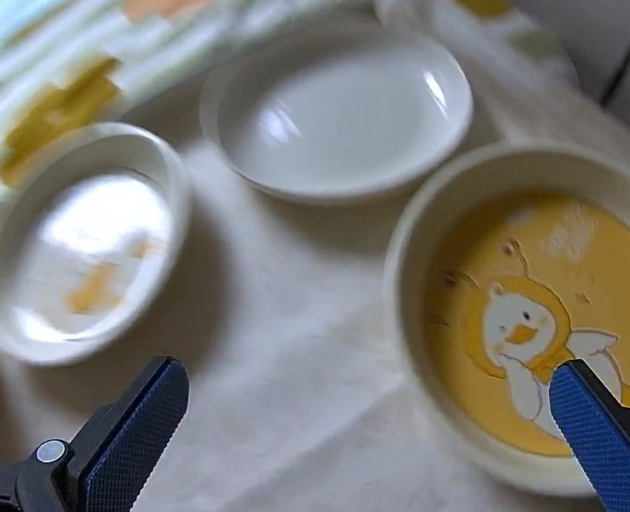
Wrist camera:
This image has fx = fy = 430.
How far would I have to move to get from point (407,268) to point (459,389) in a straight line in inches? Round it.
The direct distance between point (407,268) and point (459,389) works out to 3 inches.
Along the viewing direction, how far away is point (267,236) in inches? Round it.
The image puts point (267,236) at a depth of 10 inches.
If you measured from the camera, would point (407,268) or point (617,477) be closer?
Of point (407,268) and point (617,477), the lower depth value goes to point (617,477).
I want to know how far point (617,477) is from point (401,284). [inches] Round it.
From point (617,477) to point (401,284) it is 6 inches.
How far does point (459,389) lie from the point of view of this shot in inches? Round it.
In this image, the depth of point (459,389) is roughly 8 inches.
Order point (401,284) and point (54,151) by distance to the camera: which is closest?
Point (401,284) and point (54,151) differ in depth, and the closer of them is point (401,284).
